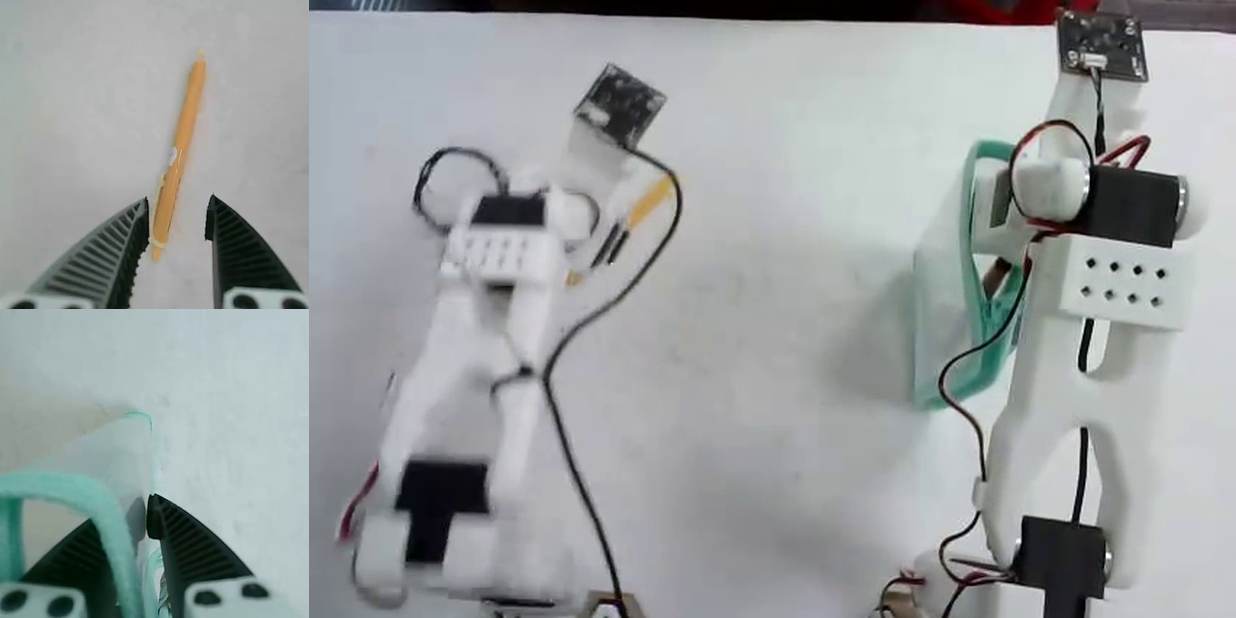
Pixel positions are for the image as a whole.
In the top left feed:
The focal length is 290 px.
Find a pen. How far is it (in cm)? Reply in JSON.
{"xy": [183, 135], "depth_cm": 20.0}
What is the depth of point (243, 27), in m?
0.206
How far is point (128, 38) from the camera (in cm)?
22.9
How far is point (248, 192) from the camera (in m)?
0.190
